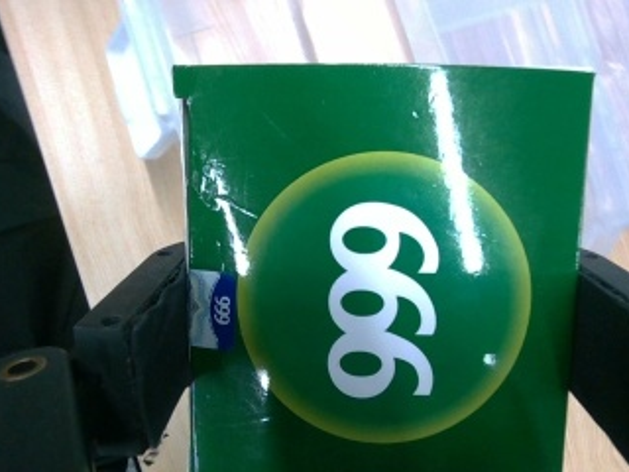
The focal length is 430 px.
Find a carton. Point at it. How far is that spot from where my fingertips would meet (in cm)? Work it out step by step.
Where the fingertips would meet: at (365, 260), depth ≈ 11.2 cm
Carton: at (378, 197), depth ≈ 7.7 cm
Ahead = object depth − fingertip depth = 7.7 − 11.2 = -3.5 cm
Right of the fingertips ≈ 0.0 cm
Down from the fingertips ≈ -1.3 cm
Total distance = √(ahead² + right² + down²) = √((-3.5)² + 0.0² + (-1.3)²) = 3.7 cm
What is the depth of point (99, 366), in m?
0.063
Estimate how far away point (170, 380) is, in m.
0.075
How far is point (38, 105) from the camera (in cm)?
28.9
